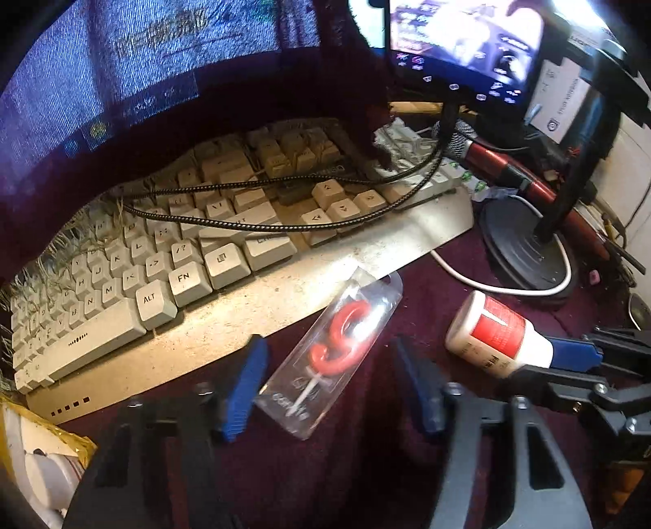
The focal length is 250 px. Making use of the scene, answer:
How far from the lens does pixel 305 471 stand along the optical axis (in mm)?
88

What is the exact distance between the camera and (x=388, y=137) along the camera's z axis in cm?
17.8

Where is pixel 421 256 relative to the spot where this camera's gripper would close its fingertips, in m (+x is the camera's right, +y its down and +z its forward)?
(0.062, -0.047, 0.024)

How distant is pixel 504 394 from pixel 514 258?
9.4 centimetres

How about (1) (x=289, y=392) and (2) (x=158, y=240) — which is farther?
(2) (x=158, y=240)

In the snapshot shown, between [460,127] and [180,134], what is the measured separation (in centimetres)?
25.8

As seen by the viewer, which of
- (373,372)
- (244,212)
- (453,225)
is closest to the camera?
(373,372)

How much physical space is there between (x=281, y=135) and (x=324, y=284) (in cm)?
12.0

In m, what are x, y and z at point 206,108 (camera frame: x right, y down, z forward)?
(-0.084, -0.116, 0.130)

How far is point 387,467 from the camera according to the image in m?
0.09

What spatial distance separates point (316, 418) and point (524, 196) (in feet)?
0.81

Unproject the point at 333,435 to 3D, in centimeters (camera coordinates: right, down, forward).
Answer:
(0.3, 7.3, 9.8)

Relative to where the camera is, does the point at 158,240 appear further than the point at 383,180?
No

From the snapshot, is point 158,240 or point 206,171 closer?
point 158,240

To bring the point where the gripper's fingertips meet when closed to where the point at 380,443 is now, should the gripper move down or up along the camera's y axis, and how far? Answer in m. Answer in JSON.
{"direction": "down", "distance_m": 0.043}

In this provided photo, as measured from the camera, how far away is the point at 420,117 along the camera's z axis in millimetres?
274

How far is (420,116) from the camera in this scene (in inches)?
10.82

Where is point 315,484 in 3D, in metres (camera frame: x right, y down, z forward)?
(-0.005, 0.095, 0.084)

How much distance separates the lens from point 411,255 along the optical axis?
153mm

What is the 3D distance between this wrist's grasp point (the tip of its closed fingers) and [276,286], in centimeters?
4.0

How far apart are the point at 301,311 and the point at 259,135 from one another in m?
0.14

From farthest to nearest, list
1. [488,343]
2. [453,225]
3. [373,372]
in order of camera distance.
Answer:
[453,225]
[373,372]
[488,343]

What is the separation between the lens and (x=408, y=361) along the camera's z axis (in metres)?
0.09

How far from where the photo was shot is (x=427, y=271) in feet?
0.49

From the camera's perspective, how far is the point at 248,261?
129 mm

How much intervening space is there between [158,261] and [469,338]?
166mm

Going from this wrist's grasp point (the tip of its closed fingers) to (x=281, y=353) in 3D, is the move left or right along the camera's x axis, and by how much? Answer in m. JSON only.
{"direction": "left", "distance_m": 0.022}
